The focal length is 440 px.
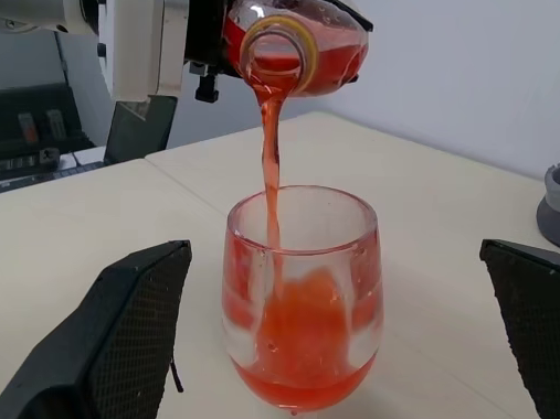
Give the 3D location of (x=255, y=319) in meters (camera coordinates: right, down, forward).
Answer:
(-0.010, 0.044, 0.175)

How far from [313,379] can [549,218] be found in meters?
0.41

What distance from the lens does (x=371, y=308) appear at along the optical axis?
0.19 metres

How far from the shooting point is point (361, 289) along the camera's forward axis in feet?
0.59

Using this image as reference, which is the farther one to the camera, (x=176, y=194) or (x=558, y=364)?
(x=176, y=194)

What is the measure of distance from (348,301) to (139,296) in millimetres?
117

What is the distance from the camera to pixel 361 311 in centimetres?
18.2

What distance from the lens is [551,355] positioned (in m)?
0.07

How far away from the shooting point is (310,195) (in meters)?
0.21

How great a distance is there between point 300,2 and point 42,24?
0.453ft

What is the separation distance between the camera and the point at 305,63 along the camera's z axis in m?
0.17

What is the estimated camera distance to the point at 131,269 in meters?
0.08

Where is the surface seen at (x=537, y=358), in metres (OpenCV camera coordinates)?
(0.048, 0.028, 0.079)

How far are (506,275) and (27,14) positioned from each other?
0.24 meters

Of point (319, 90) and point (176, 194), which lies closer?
point (319, 90)

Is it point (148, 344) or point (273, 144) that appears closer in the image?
point (148, 344)

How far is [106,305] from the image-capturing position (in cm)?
6.7

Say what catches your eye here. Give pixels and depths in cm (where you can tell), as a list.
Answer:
- wine glass (304, 300)
- bottle (297, 42): 16.4 cm
- drink (270, 157): 18.8 cm
